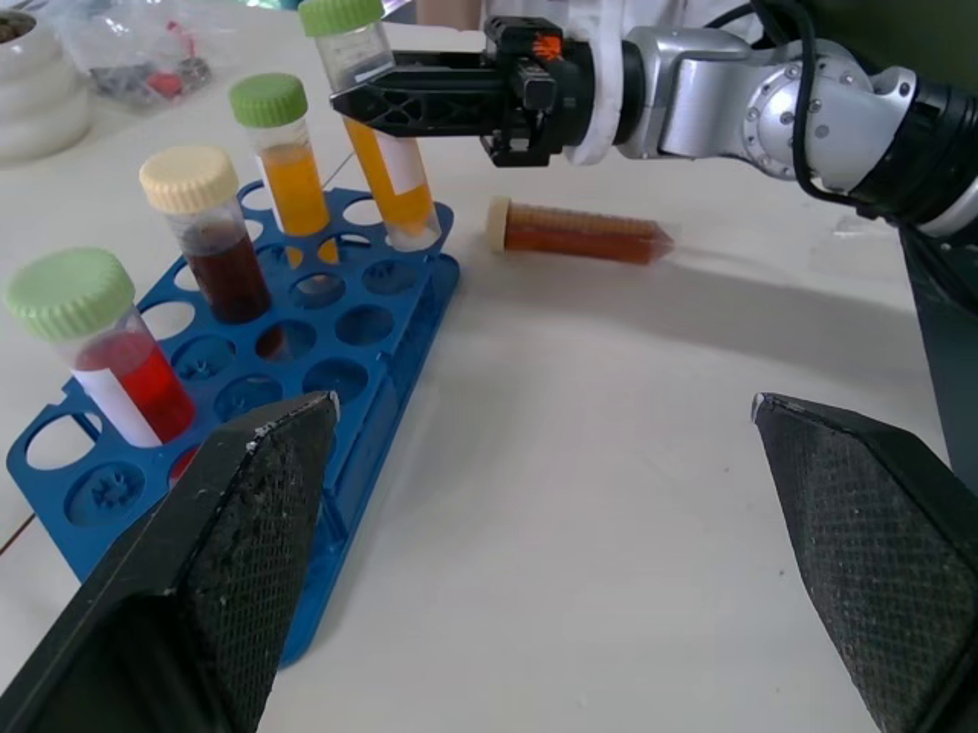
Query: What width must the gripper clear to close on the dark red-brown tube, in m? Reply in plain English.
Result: Looks like 0.026 m.
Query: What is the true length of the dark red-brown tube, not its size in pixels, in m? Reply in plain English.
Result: I'd say 0.111 m.
